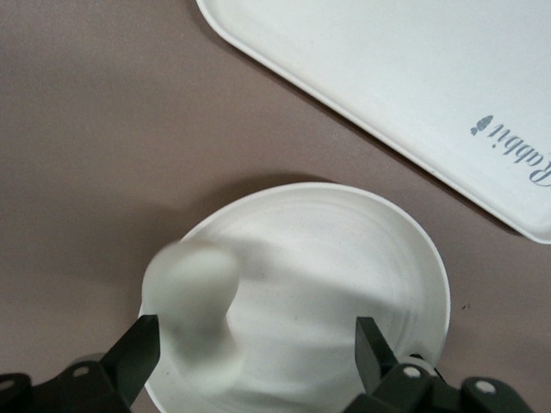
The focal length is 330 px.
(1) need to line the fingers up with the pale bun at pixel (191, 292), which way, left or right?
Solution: I'd say left.
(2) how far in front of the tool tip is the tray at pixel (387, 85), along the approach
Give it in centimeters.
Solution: Close to 4.1 cm.
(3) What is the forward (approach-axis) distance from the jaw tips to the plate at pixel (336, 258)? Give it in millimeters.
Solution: Around 49 mm forward.
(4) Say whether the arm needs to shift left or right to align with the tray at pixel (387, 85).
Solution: The tray at pixel (387, 85)? right.
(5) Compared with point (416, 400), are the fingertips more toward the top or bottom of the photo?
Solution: The fingertips are nearer the top of the photo than point (416, 400).
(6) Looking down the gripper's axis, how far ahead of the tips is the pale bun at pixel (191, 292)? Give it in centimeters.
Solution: The pale bun at pixel (191, 292) is 1.4 cm ahead.
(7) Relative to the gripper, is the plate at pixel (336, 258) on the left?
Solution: no
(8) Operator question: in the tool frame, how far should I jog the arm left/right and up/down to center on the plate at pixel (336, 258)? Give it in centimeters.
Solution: The sideways and vertical offset from the gripper's axis to the plate at pixel (336, 258) is 4.7 cm right and 2.8 cm up.
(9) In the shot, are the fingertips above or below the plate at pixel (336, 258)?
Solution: The fingertips appear below the plate at pixel (336, 258) in the shot.
